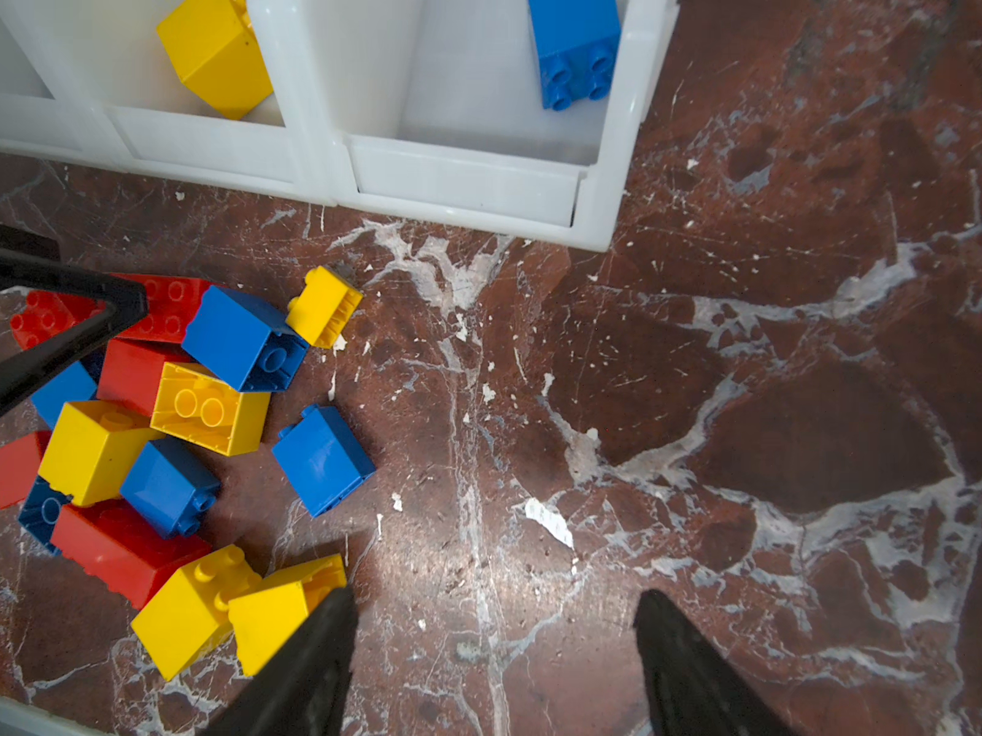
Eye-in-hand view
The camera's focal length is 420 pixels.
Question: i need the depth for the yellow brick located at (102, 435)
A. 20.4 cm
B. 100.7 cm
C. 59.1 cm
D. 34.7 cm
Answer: A. 20.4 cm

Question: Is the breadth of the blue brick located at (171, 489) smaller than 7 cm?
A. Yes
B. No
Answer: A. Yes

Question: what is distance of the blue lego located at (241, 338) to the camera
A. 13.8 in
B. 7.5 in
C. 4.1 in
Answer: B. 7.5 in

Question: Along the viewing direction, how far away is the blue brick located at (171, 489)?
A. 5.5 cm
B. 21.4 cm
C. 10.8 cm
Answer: B. 21.4 cm

